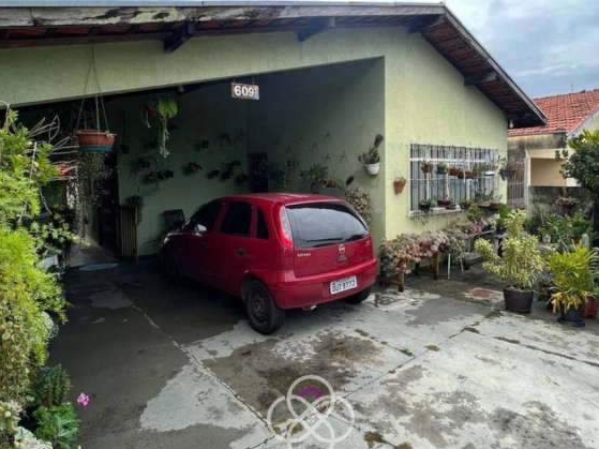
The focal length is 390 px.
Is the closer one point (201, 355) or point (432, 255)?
point (201, 355)

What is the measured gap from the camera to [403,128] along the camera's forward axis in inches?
293

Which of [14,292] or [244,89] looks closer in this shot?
[14,292]

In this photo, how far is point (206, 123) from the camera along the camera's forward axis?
33.6 ft

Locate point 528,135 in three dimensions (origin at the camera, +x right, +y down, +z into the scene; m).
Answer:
(8.16, -3.16, 13.79)

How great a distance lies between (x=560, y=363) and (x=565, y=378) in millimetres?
340

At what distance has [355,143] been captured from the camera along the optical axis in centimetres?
752

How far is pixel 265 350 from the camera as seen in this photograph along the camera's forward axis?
447 centimetres

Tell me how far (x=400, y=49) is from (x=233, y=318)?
5693 mm

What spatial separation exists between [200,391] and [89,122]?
4.68 metres

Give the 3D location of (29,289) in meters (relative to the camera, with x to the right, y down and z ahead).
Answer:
(-1.58, 0.38, 2.36)

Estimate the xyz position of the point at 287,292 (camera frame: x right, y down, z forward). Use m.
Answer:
(-0.13, 0.78, 4.57)

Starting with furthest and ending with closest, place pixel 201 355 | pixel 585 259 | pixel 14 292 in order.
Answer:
pixel 585 259 → pixel 201 355 → pixel 14 292

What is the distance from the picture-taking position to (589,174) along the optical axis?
286 inches

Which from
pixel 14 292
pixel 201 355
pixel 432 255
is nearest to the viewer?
pixel 14 292

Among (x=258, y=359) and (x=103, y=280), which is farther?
(x=103, y=280)

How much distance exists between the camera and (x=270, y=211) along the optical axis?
4.83 m

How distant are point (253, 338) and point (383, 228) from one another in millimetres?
3394

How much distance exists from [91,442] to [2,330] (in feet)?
4.22

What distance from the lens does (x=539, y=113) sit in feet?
32.2

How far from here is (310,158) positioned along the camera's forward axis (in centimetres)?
849

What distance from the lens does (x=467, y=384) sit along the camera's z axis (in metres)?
3.67

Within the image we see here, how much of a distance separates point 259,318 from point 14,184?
316cm
